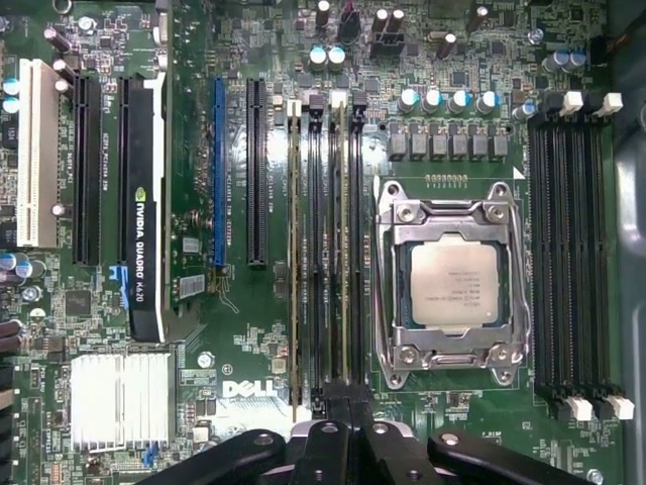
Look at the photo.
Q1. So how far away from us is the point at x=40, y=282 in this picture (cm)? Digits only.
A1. 19.1

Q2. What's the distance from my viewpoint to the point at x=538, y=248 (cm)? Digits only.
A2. 20.0

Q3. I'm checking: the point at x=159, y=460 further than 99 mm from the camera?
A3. Yes

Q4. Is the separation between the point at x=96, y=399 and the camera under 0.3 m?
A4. Yes

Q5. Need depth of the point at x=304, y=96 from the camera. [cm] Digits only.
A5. 19.7

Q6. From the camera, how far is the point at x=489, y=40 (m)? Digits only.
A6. 0.207

